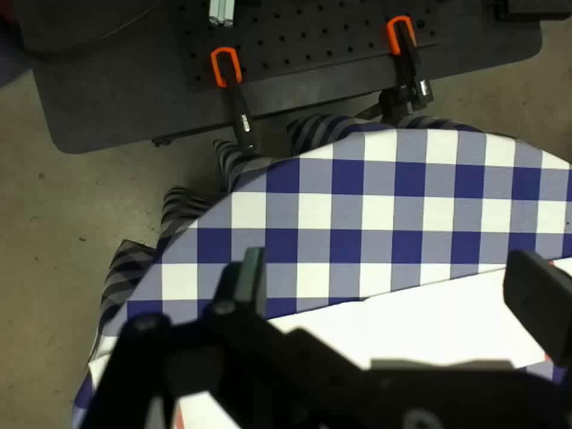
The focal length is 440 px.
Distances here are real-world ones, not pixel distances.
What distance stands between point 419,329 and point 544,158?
284 mm

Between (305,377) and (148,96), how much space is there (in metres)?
0.477

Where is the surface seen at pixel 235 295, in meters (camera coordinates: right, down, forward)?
(-0.014, 0.023, 0.124)

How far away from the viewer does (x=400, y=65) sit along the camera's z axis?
0.526 m

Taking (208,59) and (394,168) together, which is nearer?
(208,59)

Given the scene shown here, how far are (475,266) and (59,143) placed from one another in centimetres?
53.2

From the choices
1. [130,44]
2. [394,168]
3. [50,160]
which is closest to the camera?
[130,44]

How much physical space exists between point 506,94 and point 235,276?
5.087 feet

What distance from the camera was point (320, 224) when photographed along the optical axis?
1.800 ft

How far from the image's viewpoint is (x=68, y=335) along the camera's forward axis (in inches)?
51.58

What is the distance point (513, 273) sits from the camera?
152mm

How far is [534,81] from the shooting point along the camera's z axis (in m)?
1.437

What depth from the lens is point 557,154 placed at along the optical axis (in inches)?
57.89

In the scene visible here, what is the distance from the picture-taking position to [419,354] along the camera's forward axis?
57.4cm

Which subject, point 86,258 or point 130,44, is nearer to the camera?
point 130,44

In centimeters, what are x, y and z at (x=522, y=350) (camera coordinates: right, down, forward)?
(32.5, 18.7, 59.0)

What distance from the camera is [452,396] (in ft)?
0.286
